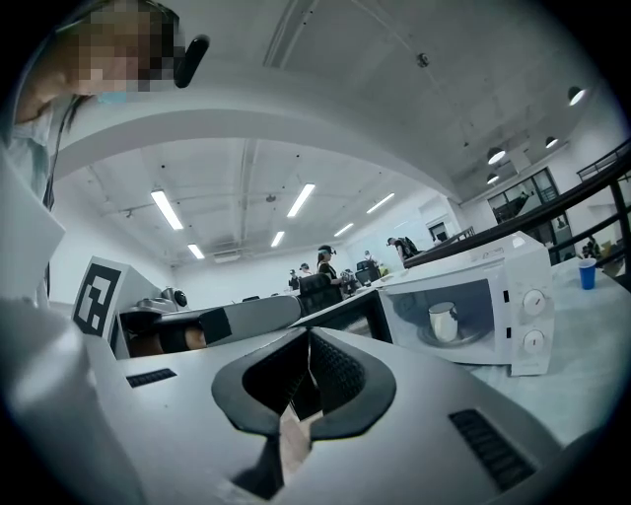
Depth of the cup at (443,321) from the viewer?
I'd estimate 0.28 metres.

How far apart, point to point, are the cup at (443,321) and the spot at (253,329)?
That's roughly 0.42 metres.

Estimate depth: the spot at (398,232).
4.82 metres, roughly.

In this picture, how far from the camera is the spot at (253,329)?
Depth: 0.08 metres.

